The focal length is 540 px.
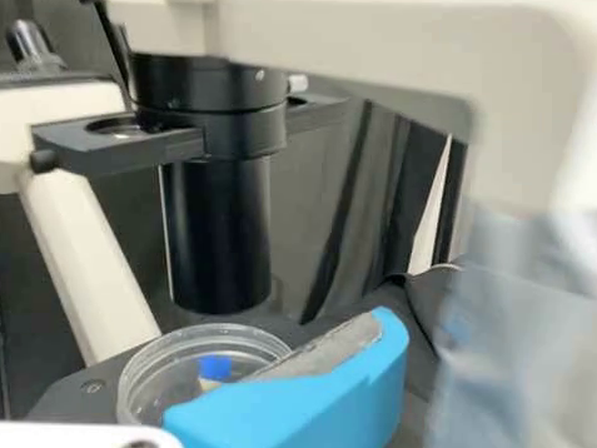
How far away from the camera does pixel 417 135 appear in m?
0.981

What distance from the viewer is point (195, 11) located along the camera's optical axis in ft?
0.594

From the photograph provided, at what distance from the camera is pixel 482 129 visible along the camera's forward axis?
4.53 inches

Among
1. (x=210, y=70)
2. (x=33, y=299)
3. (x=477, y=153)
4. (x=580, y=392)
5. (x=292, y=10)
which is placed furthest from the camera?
(x=33, y=299)

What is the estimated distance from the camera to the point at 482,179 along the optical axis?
11.6 centimetres

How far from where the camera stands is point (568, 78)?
99mm

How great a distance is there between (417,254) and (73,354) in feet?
2.219

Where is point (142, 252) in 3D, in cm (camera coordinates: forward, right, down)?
(95.5, -27.1, 5.0)

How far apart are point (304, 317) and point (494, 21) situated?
3.303 ft

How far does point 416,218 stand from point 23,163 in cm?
79.4

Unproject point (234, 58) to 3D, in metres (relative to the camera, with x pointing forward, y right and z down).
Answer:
(0.177, -0.020, -0.052)

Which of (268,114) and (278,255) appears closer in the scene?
(268,114)

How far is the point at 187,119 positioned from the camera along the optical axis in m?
0.201

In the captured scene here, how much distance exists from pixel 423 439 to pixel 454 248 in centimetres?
78.8

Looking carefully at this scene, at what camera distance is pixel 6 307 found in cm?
88.8

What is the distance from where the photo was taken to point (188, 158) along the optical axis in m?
0.202

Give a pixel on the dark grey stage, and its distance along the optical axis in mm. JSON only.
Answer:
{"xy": [86, 391], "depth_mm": 296}

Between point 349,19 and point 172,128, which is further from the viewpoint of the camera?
point 172,128
